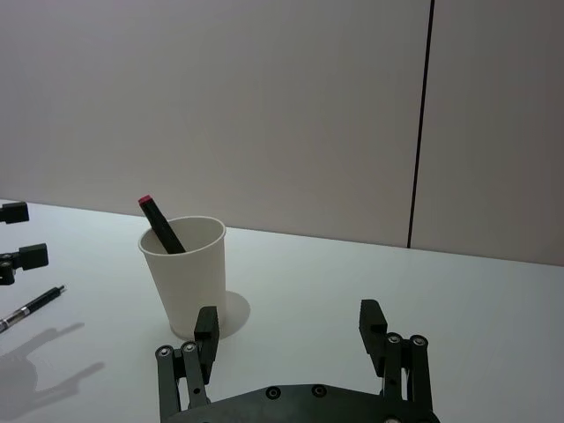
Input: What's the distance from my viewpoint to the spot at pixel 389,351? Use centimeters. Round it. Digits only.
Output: 14
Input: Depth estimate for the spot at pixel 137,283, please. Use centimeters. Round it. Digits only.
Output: 48
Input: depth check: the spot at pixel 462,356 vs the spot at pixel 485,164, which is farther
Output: spot at pixel 485,164
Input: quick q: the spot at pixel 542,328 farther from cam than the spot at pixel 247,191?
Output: No
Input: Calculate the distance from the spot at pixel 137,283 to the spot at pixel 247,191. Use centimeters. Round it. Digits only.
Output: 22
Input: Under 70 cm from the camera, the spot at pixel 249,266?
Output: Yes
